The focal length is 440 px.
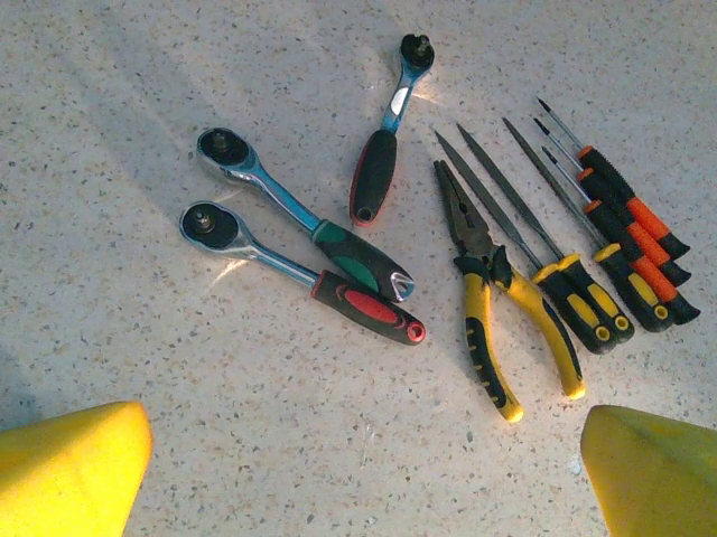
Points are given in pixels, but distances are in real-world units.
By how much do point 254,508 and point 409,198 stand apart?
19.5 cm

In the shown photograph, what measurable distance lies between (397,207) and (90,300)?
183 mm

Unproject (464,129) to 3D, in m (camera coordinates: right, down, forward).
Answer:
(0.073, -0.096, 0.301)

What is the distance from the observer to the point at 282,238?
0.26 m

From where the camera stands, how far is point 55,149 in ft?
0.84

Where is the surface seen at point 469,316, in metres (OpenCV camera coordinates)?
(0.064, 0.028, 0.250)

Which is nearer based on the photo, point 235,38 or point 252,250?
point 252,250

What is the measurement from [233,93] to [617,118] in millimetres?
279

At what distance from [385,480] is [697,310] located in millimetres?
220

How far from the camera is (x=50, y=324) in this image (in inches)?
8.97

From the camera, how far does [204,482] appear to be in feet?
0.71

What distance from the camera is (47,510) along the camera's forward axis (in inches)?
2.60

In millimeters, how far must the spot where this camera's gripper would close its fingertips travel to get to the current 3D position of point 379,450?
154

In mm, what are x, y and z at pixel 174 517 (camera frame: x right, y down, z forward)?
(-90, 122, 210)

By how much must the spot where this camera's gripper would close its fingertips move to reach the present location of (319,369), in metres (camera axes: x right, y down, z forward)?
(-0.023, 0.022, 0.148)

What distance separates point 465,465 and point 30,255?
0.26m

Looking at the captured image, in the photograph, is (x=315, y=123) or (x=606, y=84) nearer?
(x=315, y=123)

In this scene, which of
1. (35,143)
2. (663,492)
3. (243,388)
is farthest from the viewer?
(35,143)

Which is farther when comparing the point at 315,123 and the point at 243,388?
the point at 315,123

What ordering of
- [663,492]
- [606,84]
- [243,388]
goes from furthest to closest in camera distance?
[606,84], [243,388], [663,492]

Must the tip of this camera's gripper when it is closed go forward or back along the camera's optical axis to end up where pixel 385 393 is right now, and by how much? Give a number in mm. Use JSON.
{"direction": "forward", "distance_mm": 149}

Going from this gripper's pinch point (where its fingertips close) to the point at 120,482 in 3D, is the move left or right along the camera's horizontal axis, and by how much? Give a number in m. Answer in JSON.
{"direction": "left", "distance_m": 0.048}

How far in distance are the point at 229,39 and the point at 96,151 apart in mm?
116

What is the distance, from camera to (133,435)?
88mm

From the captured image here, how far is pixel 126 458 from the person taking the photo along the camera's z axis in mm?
86

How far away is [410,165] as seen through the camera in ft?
0.94

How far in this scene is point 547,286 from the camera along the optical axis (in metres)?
0.27
